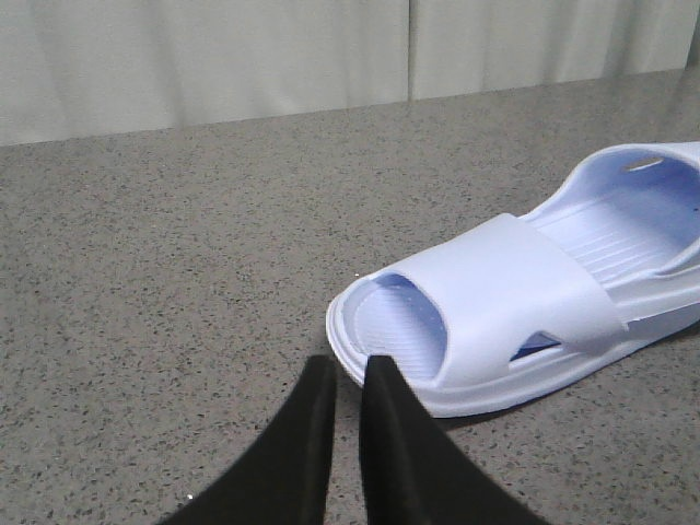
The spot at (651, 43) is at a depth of 679 mm.
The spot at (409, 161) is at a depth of 491 mm.
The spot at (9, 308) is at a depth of 327 mm.
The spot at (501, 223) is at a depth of 302 mm.
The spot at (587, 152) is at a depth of 504 mm.
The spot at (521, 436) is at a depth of 255 mm.
